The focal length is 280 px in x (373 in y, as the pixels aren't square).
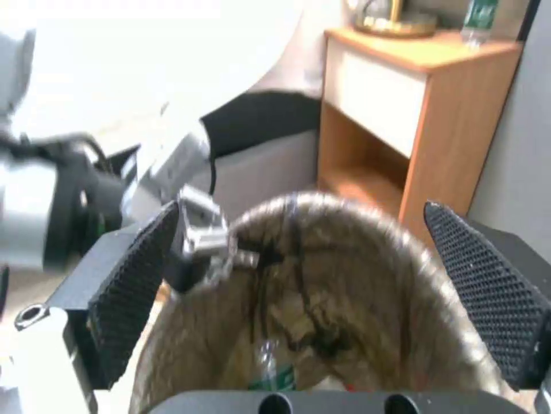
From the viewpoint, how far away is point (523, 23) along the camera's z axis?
0.64m

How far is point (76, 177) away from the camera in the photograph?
0.19 meters

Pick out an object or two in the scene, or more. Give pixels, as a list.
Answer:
- green-labelled bottle (273, 374)

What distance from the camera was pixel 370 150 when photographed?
1.10 metres

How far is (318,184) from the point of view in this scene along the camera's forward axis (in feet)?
3.41

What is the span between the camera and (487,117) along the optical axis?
2.193 feet

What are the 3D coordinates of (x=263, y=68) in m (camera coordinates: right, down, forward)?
(-0.030, -0.255, 0.689)

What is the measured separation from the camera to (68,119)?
1.953ft

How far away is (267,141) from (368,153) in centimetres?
45.3

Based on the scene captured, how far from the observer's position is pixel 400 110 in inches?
23.83

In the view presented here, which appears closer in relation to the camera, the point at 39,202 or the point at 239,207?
the point at 39,202

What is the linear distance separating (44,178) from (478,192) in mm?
993

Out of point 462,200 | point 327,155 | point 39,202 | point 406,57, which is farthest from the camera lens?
point 327,155

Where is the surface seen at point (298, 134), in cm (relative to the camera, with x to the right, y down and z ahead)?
(7.4, -17.6, 91.7)

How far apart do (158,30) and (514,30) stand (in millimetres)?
826

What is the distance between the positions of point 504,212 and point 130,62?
1002mm

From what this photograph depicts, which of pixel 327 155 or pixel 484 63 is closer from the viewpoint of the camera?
pixel 484 63

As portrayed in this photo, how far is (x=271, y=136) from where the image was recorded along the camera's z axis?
2.885 ft
